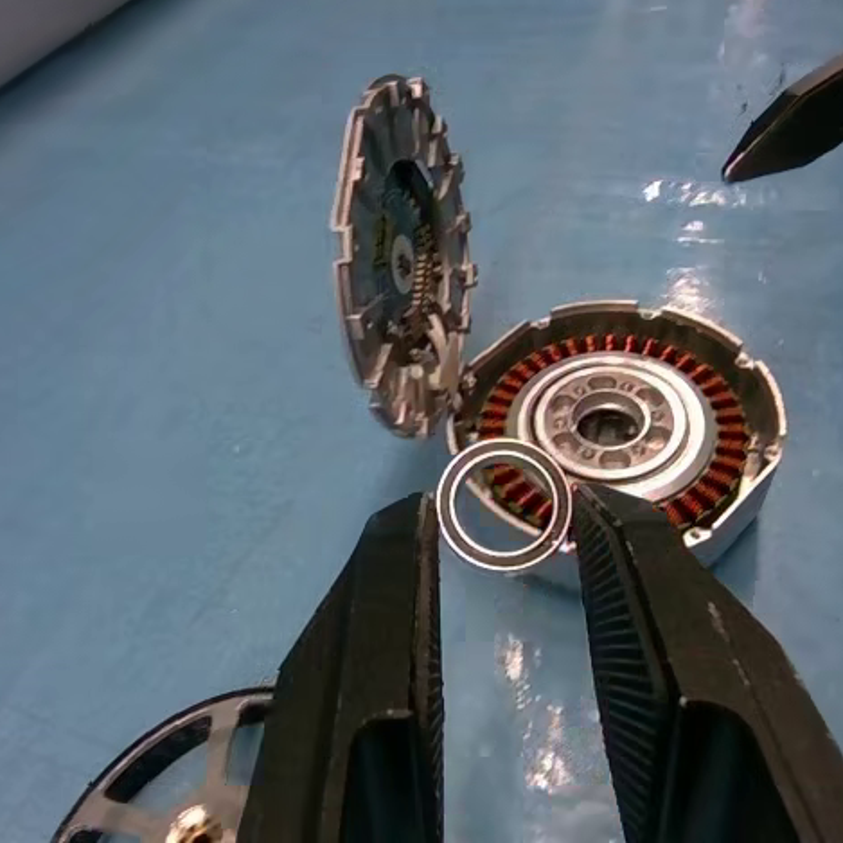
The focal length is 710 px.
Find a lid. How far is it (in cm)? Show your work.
Pixel: (403, 268)
Endpoints: (392, 75), (415, 436)
Size in the image = √((415 - 392)² + (436 - 75)²) = 362 px
Real size ≈ 9.1 cm
Distance = focal length × real size / size in the image = 710 × 9.1 / 362 = 17.8 cm
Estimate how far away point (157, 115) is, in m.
0.452
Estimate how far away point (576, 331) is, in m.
0.243
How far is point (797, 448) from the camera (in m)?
0.229
